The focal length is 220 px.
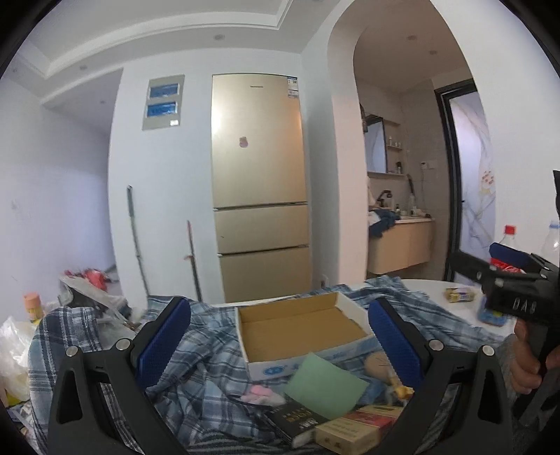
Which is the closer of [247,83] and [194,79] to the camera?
[247,83]

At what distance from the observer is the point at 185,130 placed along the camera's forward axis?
142.0 centimetres

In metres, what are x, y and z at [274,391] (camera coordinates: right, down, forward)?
(-0.008, 0.220, 0.248)

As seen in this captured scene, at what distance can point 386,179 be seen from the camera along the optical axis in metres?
1.921

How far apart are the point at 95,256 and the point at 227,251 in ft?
9.124

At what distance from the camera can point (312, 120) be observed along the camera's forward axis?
5.126 feet

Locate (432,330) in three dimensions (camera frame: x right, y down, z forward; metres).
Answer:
(0.290, 0.179, 0.302)

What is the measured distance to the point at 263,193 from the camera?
3.773 ft

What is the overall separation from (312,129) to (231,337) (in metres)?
1.653

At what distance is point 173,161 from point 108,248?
2.504m

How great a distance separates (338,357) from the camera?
290 millimetres

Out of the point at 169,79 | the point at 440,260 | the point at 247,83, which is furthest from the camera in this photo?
the point at 440,260

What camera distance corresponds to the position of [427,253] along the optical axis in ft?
5.519

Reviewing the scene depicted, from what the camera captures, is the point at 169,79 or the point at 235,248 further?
the point at 169,79

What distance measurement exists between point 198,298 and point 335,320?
3.733 feet

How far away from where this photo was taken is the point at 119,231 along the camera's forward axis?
1392 mm

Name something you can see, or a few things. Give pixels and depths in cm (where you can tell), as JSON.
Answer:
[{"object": "open cardboard box", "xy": [301, 329], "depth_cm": 40.5}, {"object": "green sheet", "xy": [324, 383], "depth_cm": 22.9}, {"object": "crumpled blue plaid cloth", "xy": [203, 357], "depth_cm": 29.3}, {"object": "black book", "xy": [298, 422]}]

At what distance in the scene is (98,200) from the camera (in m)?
2.490
